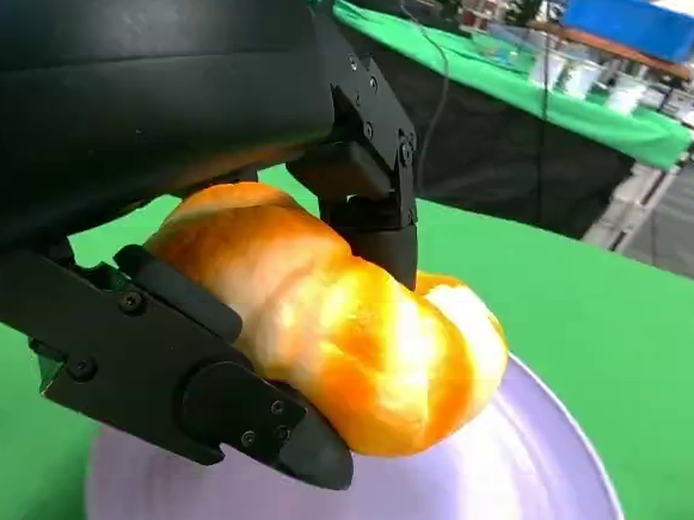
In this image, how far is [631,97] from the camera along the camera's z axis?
0.846m

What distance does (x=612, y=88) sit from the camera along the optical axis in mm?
862

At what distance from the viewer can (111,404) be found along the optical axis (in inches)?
3.04

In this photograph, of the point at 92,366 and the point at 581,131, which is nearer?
the point at 92,366

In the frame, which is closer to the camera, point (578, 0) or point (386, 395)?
point (386, 395)

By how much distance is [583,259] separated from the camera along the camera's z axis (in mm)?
449

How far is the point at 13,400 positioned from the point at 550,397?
0.229 m

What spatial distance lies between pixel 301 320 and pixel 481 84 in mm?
822

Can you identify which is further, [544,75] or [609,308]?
[544,75]

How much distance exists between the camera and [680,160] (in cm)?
83.8

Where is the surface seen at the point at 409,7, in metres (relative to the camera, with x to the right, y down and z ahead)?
(0.141, -0.575, 1.068)

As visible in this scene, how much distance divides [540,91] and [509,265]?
1.811 feet

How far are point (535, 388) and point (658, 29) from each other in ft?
2.901

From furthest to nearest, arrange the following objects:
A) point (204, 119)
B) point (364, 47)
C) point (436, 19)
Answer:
point (436, 19) > point (364, 47) > point (204, 119)

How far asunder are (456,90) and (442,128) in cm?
6.9

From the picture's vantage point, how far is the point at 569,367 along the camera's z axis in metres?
0.294

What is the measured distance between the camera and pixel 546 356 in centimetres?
29.8

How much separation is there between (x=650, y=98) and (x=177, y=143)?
107.9 cm

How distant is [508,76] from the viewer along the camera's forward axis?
0.812m

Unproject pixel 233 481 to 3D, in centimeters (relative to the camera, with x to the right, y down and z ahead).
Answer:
(-4.2, 8.2, 17.0)

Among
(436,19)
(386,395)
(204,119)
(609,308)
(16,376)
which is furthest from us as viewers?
(436,19)

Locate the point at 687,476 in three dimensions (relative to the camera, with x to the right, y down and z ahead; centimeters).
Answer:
(17.7, 11.3, 24.2)

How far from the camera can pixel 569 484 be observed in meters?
0.196
